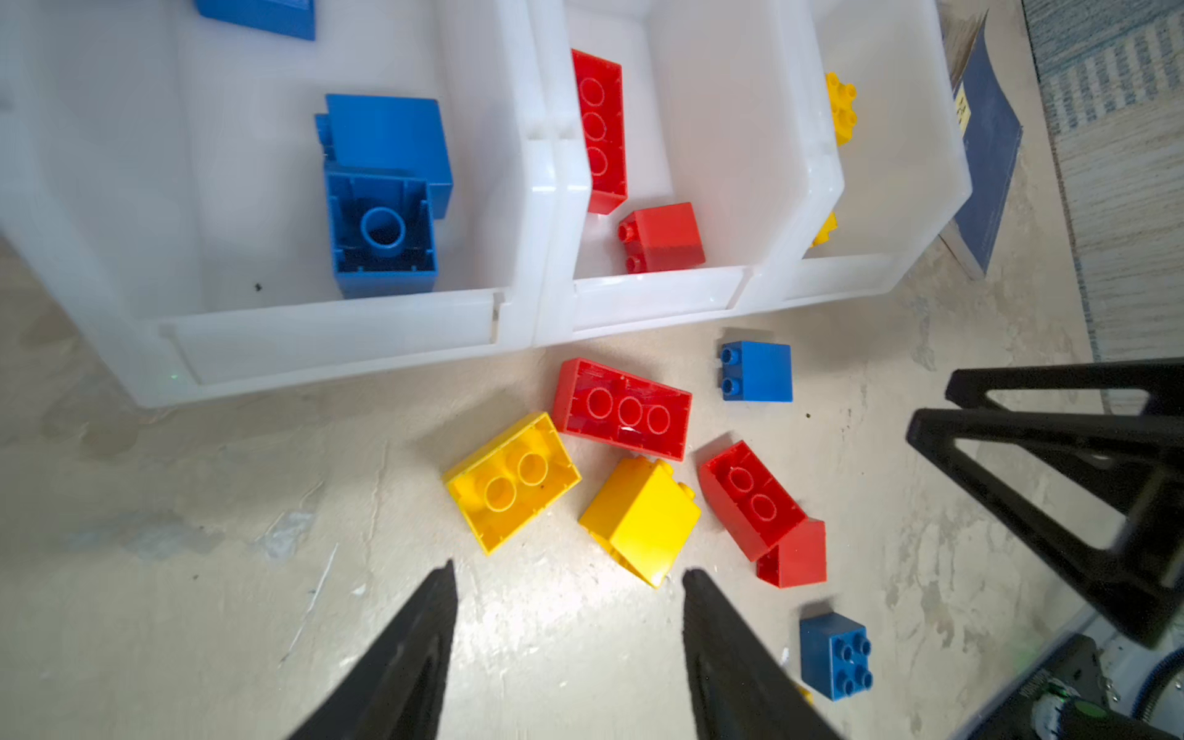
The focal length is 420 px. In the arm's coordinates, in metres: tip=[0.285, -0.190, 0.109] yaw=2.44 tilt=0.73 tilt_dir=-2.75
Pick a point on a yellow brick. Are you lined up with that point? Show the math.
Yellow brick: pixel (512, 479)
Spot straight below the gripper: (494, 529)
Gap right in the image ~ 0.006 m
Gap up in the image ~ 0.018 m
Image right, in the arm's axes = (cos(yaw), sin(yaw)) = (cos(2.44), sin(2.44)) = (-0.764, 0.645)
Image up, in the arm's axes = (-sin(yaw), cos(yaw)) = (-0.645, -0.764)
Move = gap right * image right + gap up * image up = 0.006 * (-0.764, 0.645) + 0.018 * (-0.645, -0.764) = (-0.016, -0.010) m
New position = tip + move = (0.285, -0.190) + (-0.016, -0.010) = (0.269, -0.200) m
Distance to move = sqrt((-0.016)**2 + (-0.010)**2) = 0.019 m
Lined up (within 0.02 m)? 0.019 < 0.02, so yes
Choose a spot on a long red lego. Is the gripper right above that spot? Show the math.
Long red lego: pixel (614, 407)
Spot straight below the gripper: (494, 529)
Gap right in the image ~ 0.053 m
Gap up in the image ~ 0.045 m
Image right, in the arm's axes = (cos(yaw), sin(yaw)) = (cos(2.44), sin(2.44)) = (-0.764, 0.645)
Image up, in the arm's axes = (-sin(yaw), cos(yaw)) = (-0.645, -0.764)
Move = gap right * image right + gap up * image up = 0.053 * (-0.764, 0.645) + 0.045 * (-0.645, -0.764) = (-0.070, 0.000) m
New position = tip + move = (0.285, -0.190) + (-0.070, 0.000) = (0.215, -0.190) m
Distance to move = sqrt((-0.070)**2 + 0.000**2) = 0.070 m
Lined up (within 0.02 m)? 0.070 >= 0.02, so no
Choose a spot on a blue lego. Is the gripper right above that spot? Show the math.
Blue lego: pixel (836, 645)
Spot straight below the gripper: (494, 529)
Gap right in the image ~ 0.195 m
Gap up in the image ~ -0.074 m
Image right, in the arm's axes = (cos(yaw), sin(yaw)) = (cos(2.44), sin(2.44)) = (-0.764, 0.645)
Image up, in the arm's axes = (-sin(yaw), cos(yaw)) = (-0.645, -0.764)
Move = gap right * image right + gap up * image up = 0.195 * (-0.764, 0.645) + (-0.074) * (-0.645, -0.764) = (-0.101, 0.182) m
New position = tip + move = (0.285, -0.190) + (-0.101, 0.182) = (0.184, -0.008) m
Distance to move = sqrt((-0.101)**2 + 0.182**2) = 0.208 m
Lined up (within 0.02 m)? 0.208 >= 0.02, so no
